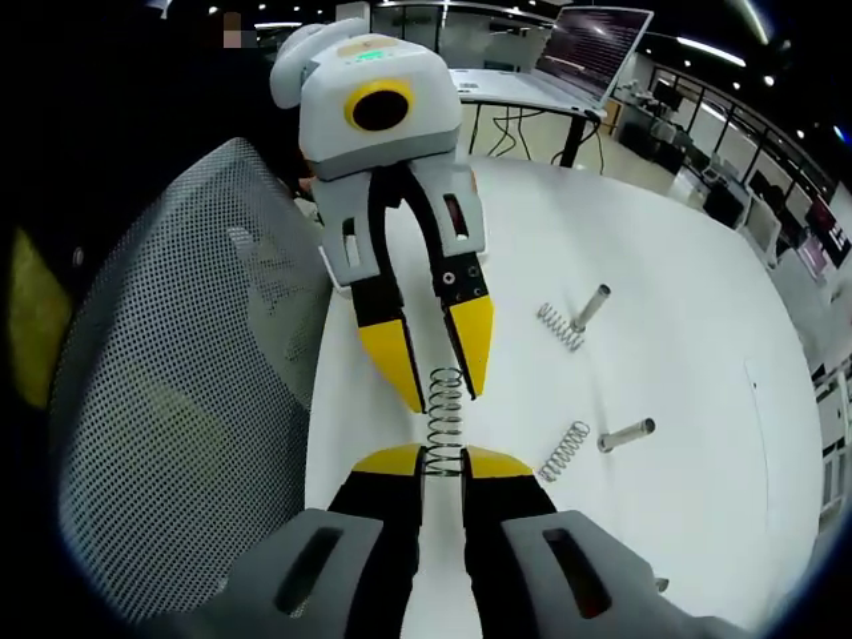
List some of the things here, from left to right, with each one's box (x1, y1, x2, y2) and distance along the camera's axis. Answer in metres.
1. white desk: [451, 69, 606, 166], 0.329 m
2. metal cylinder: [571, 284, 611, 333], 0.201 m
3. metal cylinder: [598, 418, 656, 453], 0.178 m

